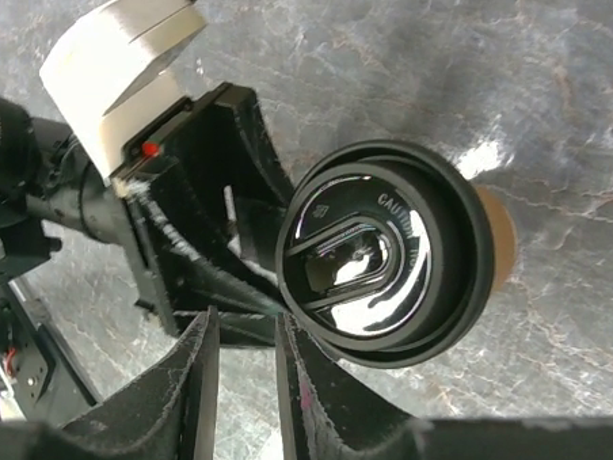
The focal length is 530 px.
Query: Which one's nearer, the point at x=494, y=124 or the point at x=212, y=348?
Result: The point at x=212, y=348 is nearer the lens.
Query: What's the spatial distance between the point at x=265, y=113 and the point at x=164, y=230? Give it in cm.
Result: It's about 16.9 cm.
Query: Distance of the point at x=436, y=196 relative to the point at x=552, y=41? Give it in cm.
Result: roughly 12.3 cm
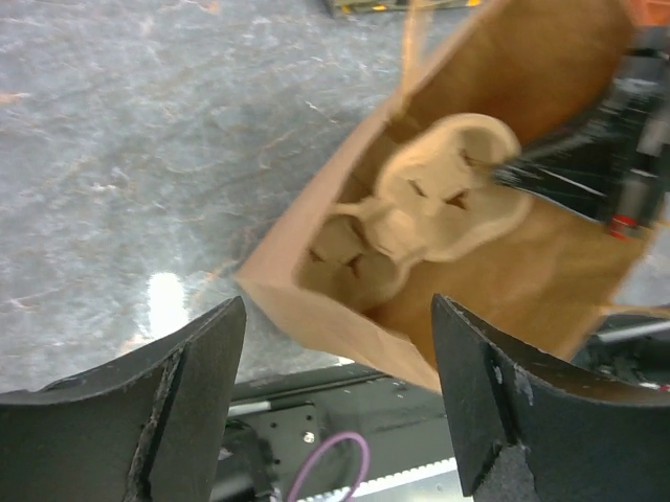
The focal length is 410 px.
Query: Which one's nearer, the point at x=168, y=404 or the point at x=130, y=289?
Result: The point at x=168, y=404 is nearer the lens.
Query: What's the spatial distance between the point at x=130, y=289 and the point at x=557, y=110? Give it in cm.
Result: It's about 42.7 cm.
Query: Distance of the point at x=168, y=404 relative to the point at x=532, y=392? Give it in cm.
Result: roughly 6.9 cm
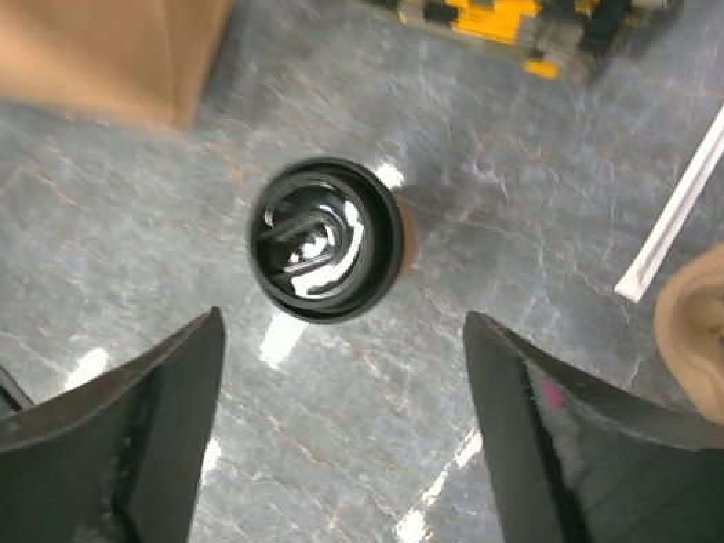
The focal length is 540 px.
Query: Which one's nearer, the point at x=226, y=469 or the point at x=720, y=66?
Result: The point at x=720, y=66 is nearer the lens.
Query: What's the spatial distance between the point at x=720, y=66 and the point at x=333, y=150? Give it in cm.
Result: It's about 23.7 cm.
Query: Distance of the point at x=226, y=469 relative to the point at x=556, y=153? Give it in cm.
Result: roughly 33.6 cm
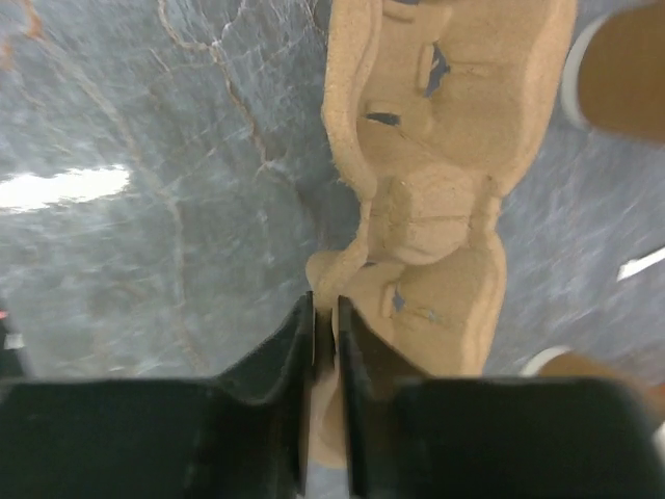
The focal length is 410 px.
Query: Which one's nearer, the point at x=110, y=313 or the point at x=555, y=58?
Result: The point at x=555, y=58 is nearer the lens.
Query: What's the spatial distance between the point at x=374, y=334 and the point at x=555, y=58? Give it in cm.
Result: It's about 12.0 cm.
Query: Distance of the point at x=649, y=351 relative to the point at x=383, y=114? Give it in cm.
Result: roughly 37.5 cm
